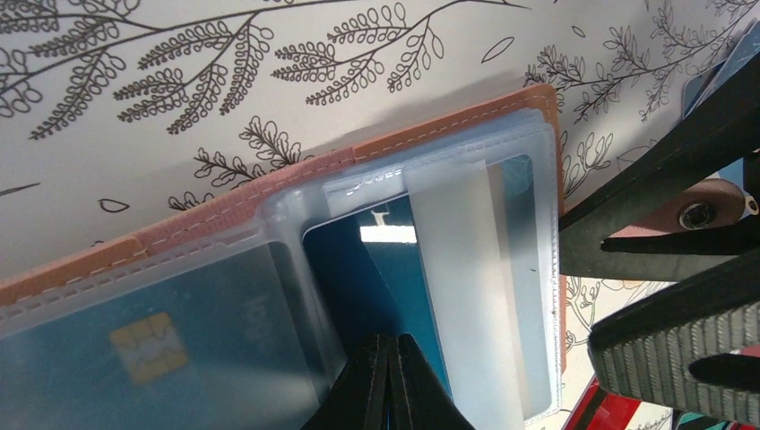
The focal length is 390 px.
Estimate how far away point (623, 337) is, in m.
0.073
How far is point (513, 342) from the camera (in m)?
0.107
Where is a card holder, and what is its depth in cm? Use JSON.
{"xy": [196, 335], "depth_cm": 6.6}
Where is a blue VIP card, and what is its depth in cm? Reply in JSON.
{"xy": [175, 357], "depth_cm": 6.5}
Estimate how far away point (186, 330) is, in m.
0.065
